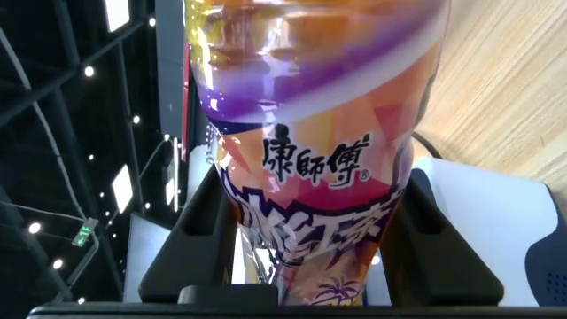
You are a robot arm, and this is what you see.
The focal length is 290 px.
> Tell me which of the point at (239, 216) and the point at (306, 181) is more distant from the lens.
the point at (239, 216)
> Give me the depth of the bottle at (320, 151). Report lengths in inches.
around 2.6 inches
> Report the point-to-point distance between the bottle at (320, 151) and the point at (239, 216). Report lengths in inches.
around 1.5 inches
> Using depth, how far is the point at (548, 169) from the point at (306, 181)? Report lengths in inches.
around 6.8 inches
